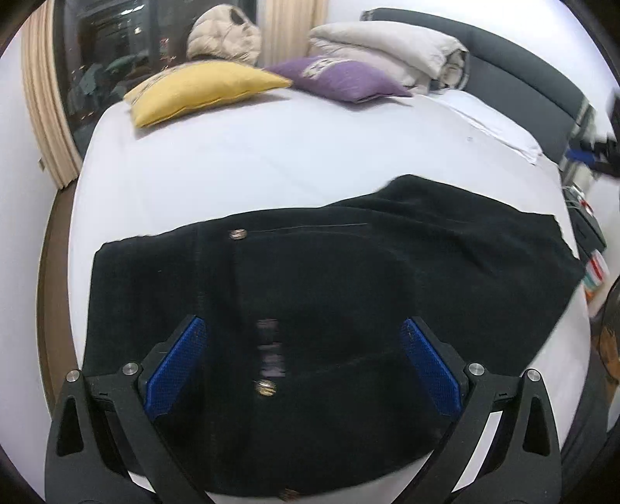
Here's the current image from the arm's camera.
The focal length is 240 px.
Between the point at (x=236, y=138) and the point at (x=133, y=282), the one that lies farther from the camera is the point at (x=236, y=138).
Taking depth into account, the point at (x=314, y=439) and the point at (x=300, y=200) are 0.231m apart.
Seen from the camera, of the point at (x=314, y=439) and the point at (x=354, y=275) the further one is the point at (x=354, y=275).
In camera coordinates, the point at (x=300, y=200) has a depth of 0.266m.
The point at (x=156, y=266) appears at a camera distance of 0.151m.
